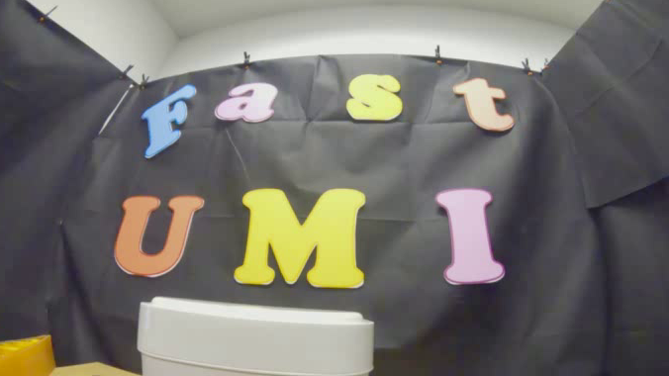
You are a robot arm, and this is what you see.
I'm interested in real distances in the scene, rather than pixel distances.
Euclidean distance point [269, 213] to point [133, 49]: 76 inches
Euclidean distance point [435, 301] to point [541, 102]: 34 inches
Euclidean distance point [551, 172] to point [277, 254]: 34 inches
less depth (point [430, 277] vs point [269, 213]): point [430, 277]
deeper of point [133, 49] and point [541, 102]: point [133, 49]
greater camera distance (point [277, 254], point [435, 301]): point [277, 254]
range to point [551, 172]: 32 inches
